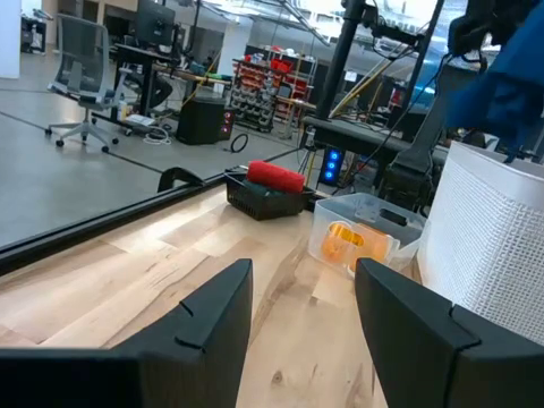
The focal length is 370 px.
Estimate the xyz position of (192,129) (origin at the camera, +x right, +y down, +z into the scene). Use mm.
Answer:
(-1006, -936, 4648)

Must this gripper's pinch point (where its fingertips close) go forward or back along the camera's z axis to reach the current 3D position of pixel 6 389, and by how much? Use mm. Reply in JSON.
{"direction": "back", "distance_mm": 73}

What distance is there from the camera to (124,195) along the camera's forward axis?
108.33 inches

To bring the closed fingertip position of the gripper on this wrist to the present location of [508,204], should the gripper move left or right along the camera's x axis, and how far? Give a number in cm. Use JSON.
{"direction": "right", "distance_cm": 20.8}

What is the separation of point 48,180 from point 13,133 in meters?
1.18

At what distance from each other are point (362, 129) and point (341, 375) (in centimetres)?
105.6

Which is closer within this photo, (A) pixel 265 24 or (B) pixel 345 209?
(B) pixel 345 209

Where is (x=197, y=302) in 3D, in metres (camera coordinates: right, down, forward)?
(-0.015, 0.020, 0.076)

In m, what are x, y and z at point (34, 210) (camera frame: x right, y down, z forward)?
(-1.425, 0.038, 2.195)

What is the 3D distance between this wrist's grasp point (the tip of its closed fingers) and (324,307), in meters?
0.35

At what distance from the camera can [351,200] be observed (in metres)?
0.70

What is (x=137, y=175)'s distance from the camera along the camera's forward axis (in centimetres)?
321.9

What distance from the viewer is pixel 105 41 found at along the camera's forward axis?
3282 mm

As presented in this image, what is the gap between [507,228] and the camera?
339 mm

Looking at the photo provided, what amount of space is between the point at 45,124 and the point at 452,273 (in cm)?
427.8

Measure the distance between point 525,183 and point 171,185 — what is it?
1.801 feet

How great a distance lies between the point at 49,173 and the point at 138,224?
2.70 m

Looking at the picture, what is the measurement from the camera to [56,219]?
2.16m

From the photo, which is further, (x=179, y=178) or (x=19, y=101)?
(x=19, y=101)

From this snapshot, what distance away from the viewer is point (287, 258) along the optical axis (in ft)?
1.77

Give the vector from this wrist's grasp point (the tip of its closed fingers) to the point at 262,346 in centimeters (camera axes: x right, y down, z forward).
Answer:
(-2.0, 11.5, 23.8)

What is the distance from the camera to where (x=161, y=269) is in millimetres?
427

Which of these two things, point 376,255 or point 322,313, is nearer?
point 322,313

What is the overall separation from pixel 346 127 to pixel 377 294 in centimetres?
118.6

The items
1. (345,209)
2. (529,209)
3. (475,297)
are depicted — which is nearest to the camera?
(529,209)

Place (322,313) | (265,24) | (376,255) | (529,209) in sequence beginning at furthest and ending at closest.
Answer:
(265,24)
(376,255)
(322,313)
(529,209)

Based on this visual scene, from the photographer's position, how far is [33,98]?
4.66 meters
